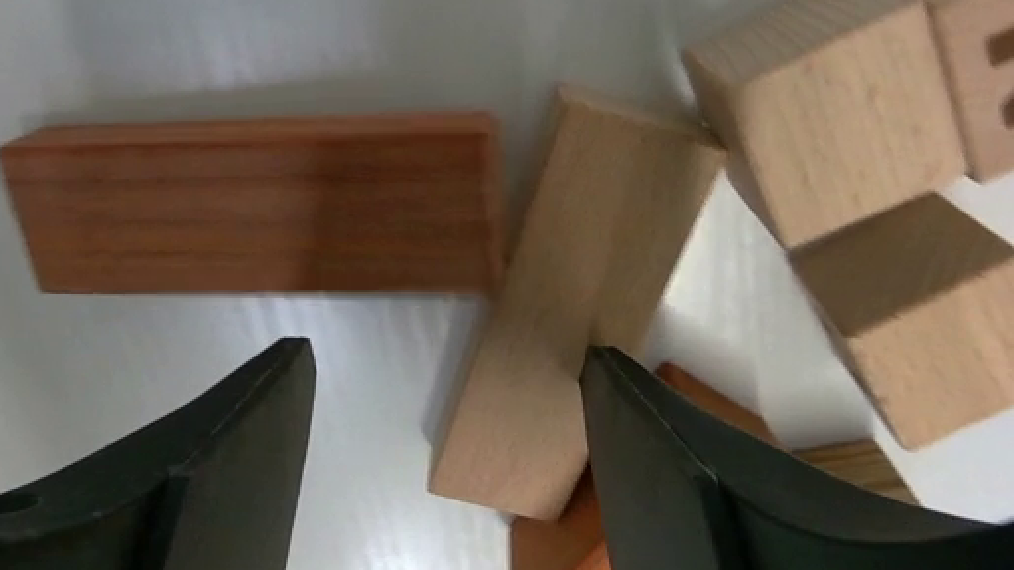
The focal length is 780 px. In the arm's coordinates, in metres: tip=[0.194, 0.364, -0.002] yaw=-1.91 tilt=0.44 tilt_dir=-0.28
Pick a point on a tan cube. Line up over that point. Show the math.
Tan cube: at (824, 94)
Spot straight below the gripper: (445, 323)
Error right in the image ≈ 0.056 m
Error up in the image ≈ 0.056 m
Image right, in the arm's axes = (cos(yaw), sin(yaw)) = (cos(-1.91), sin(-1.91)) = (-0.333, -0.943)
Image up, in the arm's axes = (-sin(yaw), cos(yaw)) = (0.943, -0.333)
Move = error right * image right + error up * image up = 0.056 * (-0.333, -0.943) + 0.056 * (0.943, -0.333) = (0.034, -0.071) m
Goal = tip + move = (0.194, 0.364) + (0.034, -0.071) = (0.228, 0.293) m
Length of the move = sqrt(0.034^2 + (-0.071)^2) = 0.079 m
Already lined up (within 0.02 m)? 0.079 >= 0.02, so no
